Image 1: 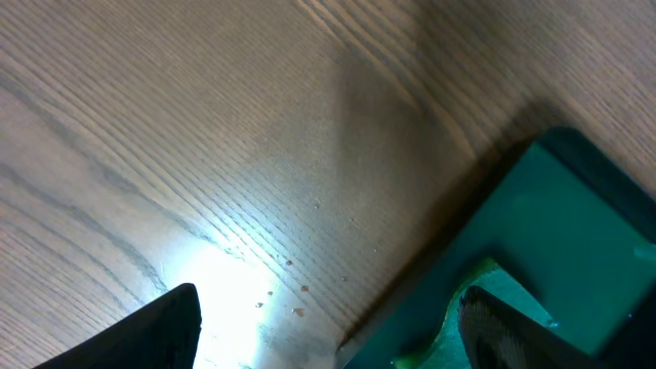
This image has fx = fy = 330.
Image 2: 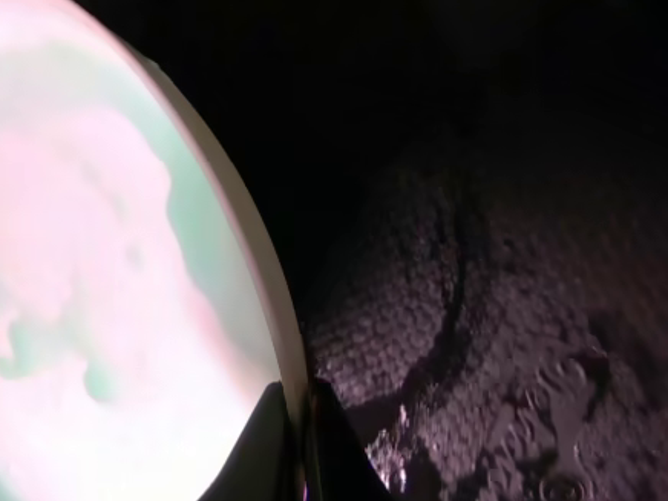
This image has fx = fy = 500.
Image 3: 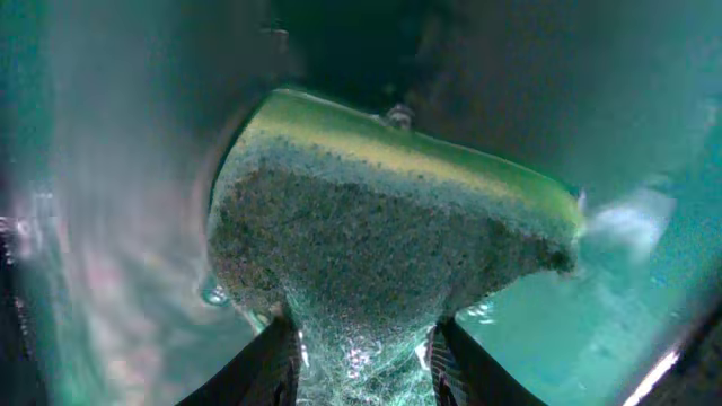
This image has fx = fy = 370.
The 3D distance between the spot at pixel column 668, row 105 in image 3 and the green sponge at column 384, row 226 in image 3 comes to 6.6 centimeters.
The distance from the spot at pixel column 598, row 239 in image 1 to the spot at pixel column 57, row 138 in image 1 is 44.7 centimeters.
